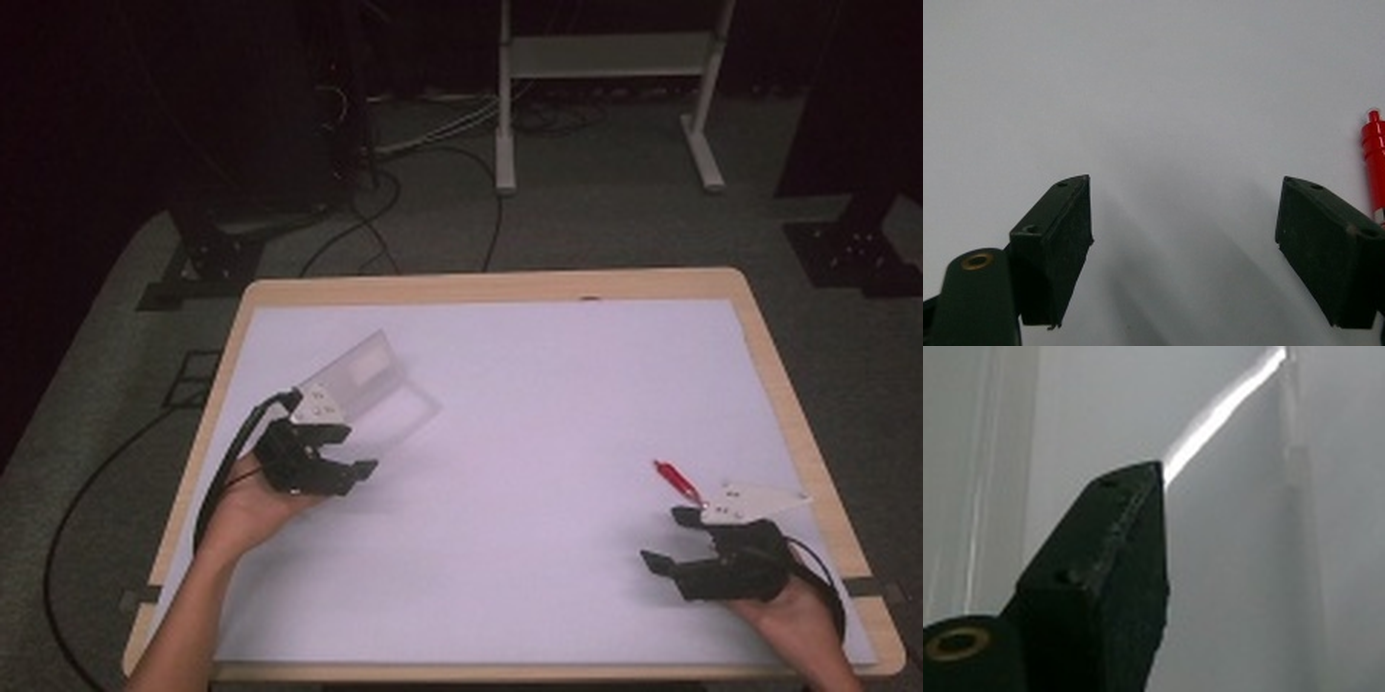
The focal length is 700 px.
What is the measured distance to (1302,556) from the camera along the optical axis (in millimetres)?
159

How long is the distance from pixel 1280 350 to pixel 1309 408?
1.9cm

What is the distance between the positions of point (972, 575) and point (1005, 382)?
0.05m

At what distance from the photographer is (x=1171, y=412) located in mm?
181

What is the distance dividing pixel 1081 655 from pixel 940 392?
0.470ft

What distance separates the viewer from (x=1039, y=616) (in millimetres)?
76

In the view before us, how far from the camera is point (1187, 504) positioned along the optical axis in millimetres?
171

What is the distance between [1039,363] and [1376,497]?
0.10 meters

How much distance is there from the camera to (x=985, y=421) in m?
0.19

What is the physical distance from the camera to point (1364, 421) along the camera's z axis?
6.53 inches

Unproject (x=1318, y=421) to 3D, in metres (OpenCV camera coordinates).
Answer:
(0.041, -0.024, 0.169)

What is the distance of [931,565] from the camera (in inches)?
7.23

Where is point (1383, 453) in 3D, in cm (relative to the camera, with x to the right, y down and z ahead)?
(5.6, -1.6, 16.2)

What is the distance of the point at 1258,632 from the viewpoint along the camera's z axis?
0.16 m

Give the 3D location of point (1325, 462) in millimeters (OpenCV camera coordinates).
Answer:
(42, -14, 165)

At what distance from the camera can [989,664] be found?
0.226 ft

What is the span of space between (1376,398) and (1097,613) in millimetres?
117
